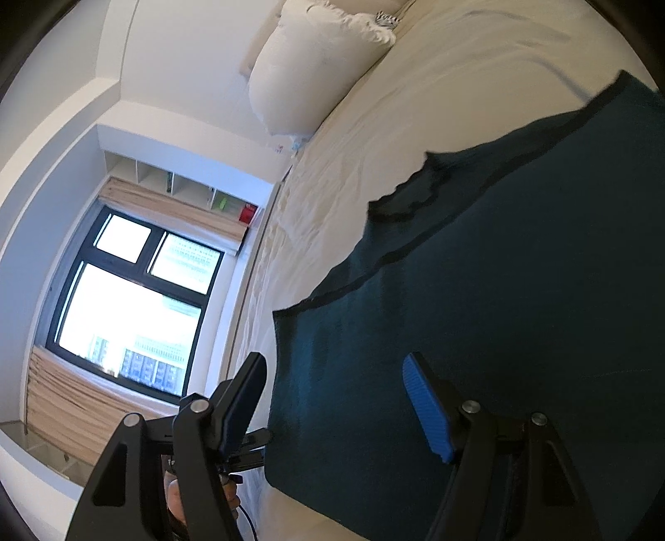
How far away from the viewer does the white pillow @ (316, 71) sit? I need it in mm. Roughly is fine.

693

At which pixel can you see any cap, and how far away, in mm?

No cap in view.

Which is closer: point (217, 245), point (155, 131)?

point (155, 131)

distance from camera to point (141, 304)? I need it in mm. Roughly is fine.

1896

